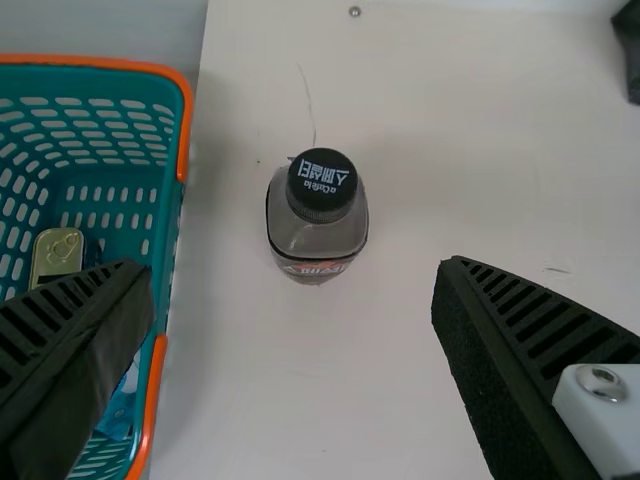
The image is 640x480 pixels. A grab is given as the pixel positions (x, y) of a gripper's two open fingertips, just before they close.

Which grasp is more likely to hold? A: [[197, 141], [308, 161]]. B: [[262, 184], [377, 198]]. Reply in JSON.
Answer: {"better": "B", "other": "finger_hits_object"}

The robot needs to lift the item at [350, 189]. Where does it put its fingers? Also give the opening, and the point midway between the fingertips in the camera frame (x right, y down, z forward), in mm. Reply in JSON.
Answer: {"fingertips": [[307, 275], [320, 137]], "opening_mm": 88, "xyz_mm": [-4, -19, 235]}

